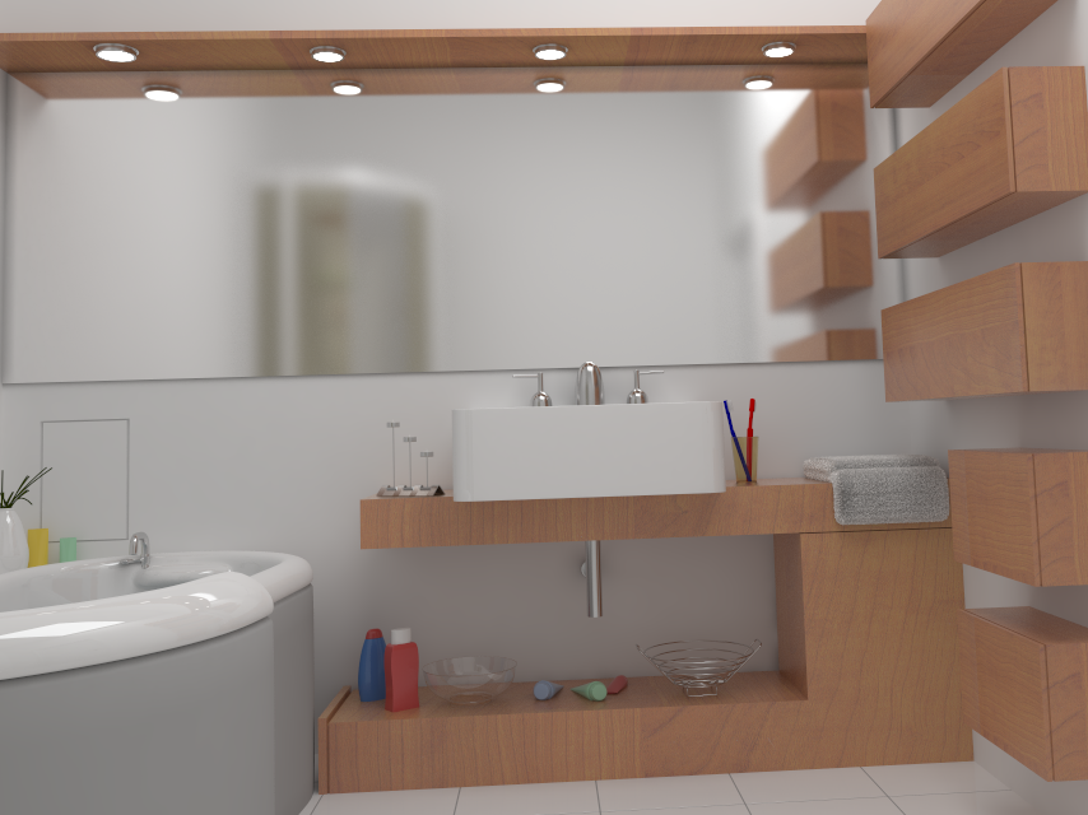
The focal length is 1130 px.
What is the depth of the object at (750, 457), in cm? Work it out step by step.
Endpoints: (745, 435), (743, 484)
Actual size ~ 13.5 cm
Size in the image = sqrt((745 - 743)**2 + (484 - 435)**2) = 49 px
Depth = focal length * actual size / size in the image = 1130 * 13.5 / 49 = 311.3 cm
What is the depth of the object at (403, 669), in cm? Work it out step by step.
Endpoints: (401, 628), (401, 710)
Actual size ~ 21.1 cm
Size in the image = 710 - 628 = 82 px
Depth = focal length * actual size / size in the image = 1130 * 21.1 / 82 = 290.8 cm
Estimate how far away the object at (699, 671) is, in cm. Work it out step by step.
Endpoints: (637, 648), (758, 648)
Actual size ~ 32.1 cm
Size in the image = 758 - 637 = 121 px
Depth = focal length * actual size / size in the image = 1130 * 32.1 / 121 = 299.8 cm
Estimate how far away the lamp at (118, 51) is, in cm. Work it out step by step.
Endpoints: (93, 49), (138, 53)
Actual size ~ 12.4 cm
Size in the image = sqrt((138 - 93)**2 + (53 - 49)**2) = 45 px
Depth = focal length * actual size / size in the image = 1130 * 12.4 / 45 = 311.4 cm
